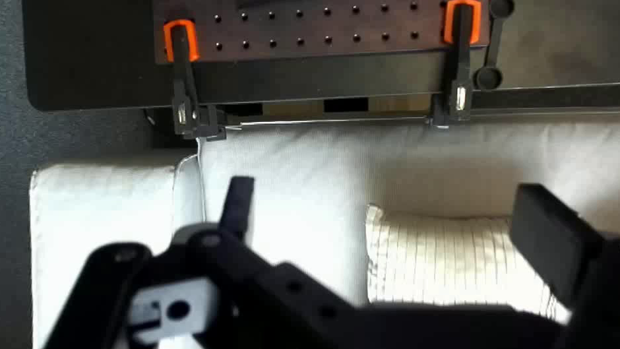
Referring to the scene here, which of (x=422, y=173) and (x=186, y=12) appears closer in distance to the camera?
(x=186, y=12)

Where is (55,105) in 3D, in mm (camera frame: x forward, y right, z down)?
(492, -267, -72)

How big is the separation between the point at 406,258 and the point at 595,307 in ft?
1.95

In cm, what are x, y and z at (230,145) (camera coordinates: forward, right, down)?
(80.2, -13.4, -4.9)

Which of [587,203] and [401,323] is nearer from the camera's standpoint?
[401,323]

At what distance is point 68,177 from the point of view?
77.3 centimetres

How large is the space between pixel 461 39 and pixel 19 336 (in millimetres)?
1513

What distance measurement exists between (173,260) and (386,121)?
69.4 centimetres

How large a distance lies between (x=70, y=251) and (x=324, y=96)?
544 mm

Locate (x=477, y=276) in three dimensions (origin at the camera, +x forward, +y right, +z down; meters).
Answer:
(0.651, 0.218, 0.133)

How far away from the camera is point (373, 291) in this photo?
705 millimetres

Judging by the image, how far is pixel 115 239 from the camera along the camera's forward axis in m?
0.76

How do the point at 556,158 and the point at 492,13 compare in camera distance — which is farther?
the point at 556,158

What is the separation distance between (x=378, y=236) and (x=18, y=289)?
3.963 ft

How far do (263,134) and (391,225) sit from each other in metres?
0.26

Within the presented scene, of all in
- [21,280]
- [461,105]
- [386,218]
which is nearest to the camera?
[461,105]

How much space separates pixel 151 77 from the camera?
0.48 meters

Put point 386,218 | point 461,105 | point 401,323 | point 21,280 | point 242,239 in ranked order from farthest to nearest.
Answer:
point 21,280, point 386,218, point 461,105, point 242,239, point 401,323

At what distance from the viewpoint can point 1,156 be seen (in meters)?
1.36

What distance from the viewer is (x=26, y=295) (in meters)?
1.39

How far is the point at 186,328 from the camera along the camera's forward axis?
0.12 metres

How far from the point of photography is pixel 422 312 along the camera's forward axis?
9.9cm

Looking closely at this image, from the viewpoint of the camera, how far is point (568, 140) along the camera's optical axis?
0.75 m
